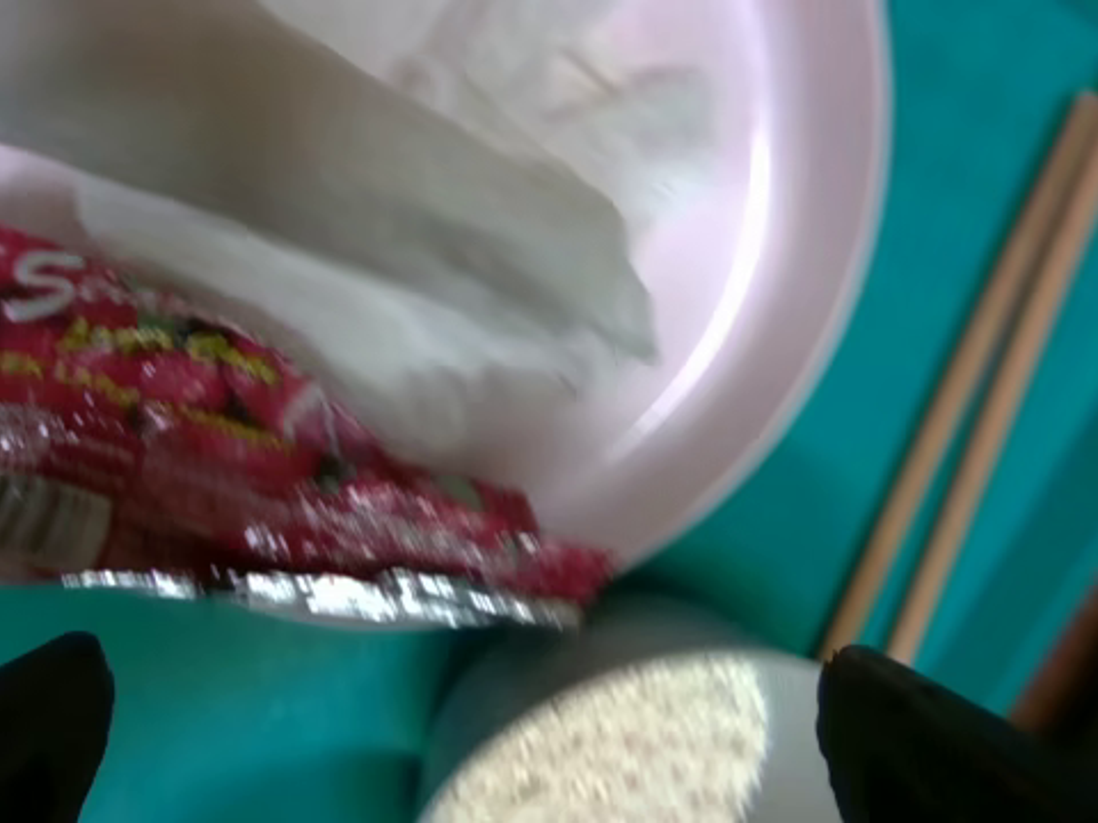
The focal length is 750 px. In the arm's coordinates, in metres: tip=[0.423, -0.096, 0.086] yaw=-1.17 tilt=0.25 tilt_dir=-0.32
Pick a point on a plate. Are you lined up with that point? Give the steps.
Plate: at (632, 465)
Spot straight below the gripper: (422, 520)
Error right in the image: about 0.051 m
Error up in the image: about 0.001 m
Image right, in the arm's axes = (cos(yaw), sin(yaw)) = (cos(-1.17), sin(-1.17)) = (0.390, -0.921)
Image up, in the arm's axes = (-sin(yaw), cos(yaw)) = (0.921, 0.390)
Move = error right * image right + error up * image up = 0.051 * (0.390, -0.921) + 0.001 * (0.921, 0.390) = (0.021, -0.047) m
New position = tip + move = (0.423, -0.096) + (0.021, -0.047) = (0.444, -0.143) m
Distance to move = sqrt(0.021^2 + (-0.047)^2) = 0.051 m
Lined up (within 0.02 m)? 0.051 >= 0.02, so no
